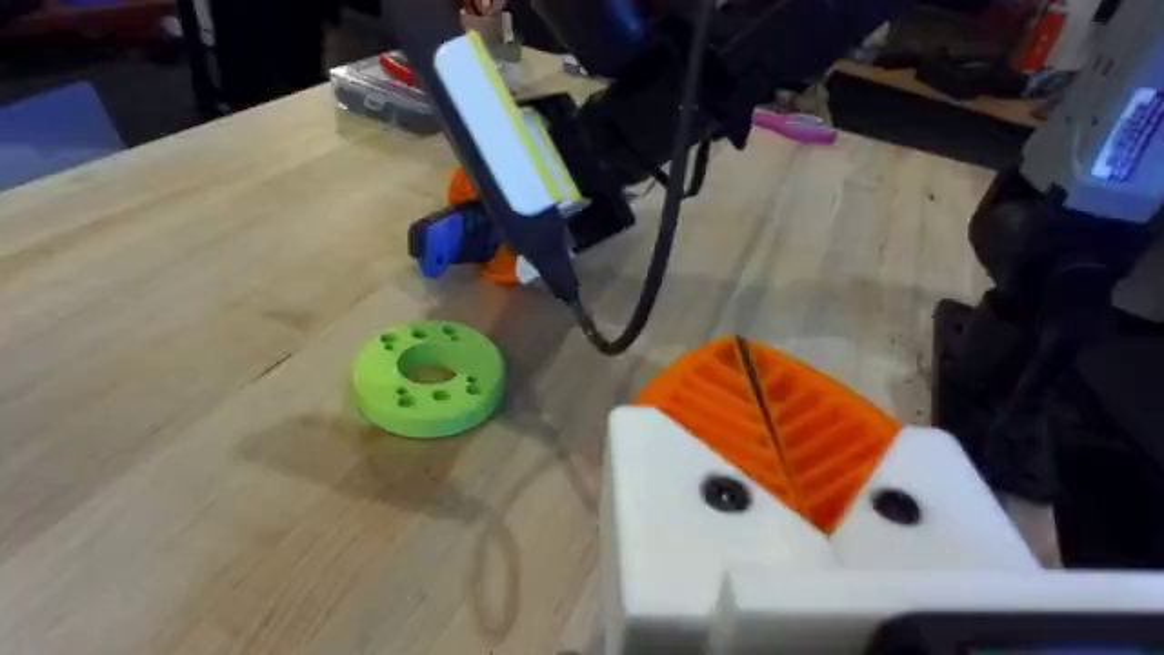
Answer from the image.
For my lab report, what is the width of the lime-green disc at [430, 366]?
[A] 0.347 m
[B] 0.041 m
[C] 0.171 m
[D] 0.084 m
[D] 0.084 m

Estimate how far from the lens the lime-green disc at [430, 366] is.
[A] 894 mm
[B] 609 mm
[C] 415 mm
[C] 415 mm

